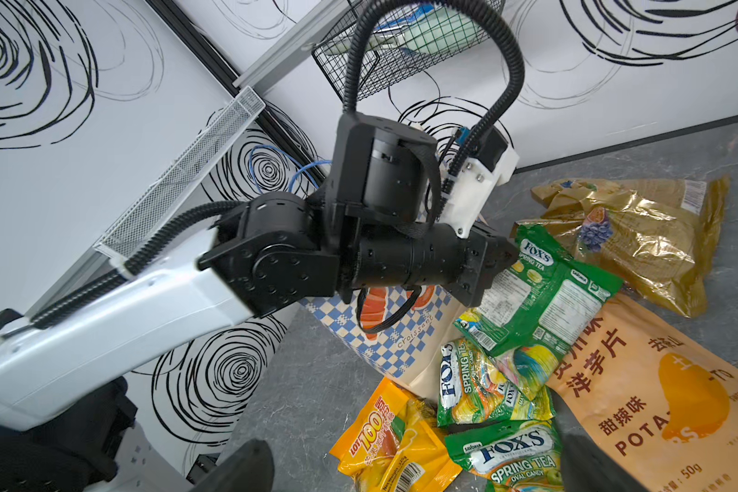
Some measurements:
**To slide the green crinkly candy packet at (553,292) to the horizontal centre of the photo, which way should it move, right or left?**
left

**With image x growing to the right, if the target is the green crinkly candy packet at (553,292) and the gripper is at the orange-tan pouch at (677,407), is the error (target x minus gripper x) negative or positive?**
negative

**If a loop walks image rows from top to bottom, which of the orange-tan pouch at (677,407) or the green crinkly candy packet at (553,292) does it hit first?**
the green crinkly candy packet

